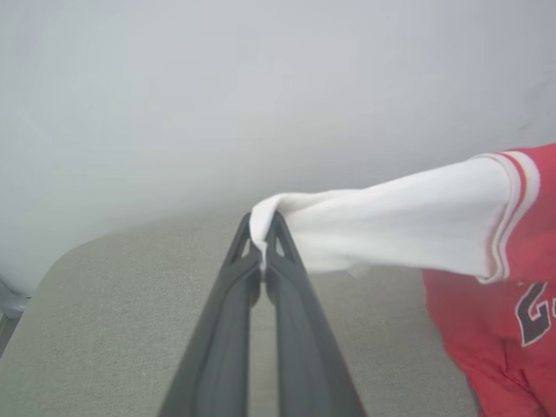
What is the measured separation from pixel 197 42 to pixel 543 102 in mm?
858

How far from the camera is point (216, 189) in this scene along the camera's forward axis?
26.35 inches

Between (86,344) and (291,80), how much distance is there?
544 millimetres

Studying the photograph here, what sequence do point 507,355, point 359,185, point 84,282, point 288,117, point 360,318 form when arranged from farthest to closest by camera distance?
point 359,185
point 288,117
point 84,282
point 360,318
point 507,355

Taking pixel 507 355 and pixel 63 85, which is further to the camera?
pixel 63 85

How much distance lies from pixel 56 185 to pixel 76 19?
336 mm

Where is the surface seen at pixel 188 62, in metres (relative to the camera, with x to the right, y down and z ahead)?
(-0.162, -0.267, 0.501)

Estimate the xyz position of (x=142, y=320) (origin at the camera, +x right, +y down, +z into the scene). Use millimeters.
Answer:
(-178, 148, 371)

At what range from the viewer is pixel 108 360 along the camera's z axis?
33.3 cm

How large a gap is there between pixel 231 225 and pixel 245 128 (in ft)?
0.70

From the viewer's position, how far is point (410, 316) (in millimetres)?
352

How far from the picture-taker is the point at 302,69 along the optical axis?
547 millimetres

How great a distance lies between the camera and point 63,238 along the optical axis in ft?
2.20

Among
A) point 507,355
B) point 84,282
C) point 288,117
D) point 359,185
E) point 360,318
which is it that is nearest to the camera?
point 507,355

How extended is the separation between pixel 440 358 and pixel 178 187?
570 millimetres

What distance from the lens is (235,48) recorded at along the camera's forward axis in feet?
1.65

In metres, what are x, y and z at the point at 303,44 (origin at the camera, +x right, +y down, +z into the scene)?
(0.048, -0.309, 0.521)

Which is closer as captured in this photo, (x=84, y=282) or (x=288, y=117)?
(x=84, y=282)

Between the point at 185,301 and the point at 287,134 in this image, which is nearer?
the point at 185,301

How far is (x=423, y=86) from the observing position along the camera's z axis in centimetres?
61.5

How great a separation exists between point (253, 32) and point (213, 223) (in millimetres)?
355

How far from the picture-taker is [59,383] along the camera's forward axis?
0.32 metres

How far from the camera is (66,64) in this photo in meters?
0.47
